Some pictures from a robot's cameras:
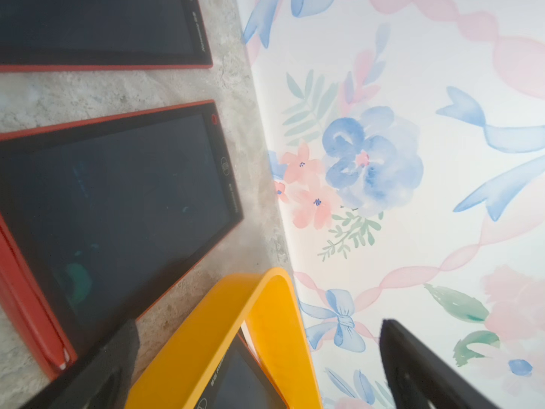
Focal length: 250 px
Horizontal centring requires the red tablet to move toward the right.
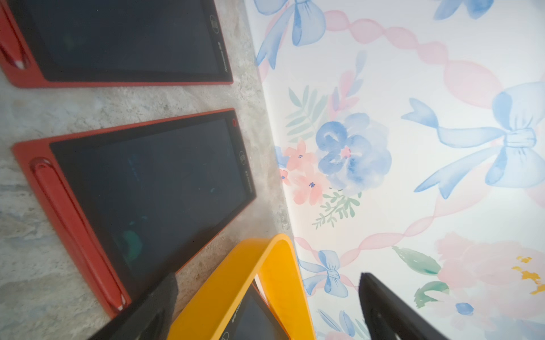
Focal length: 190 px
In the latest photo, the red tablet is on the left.
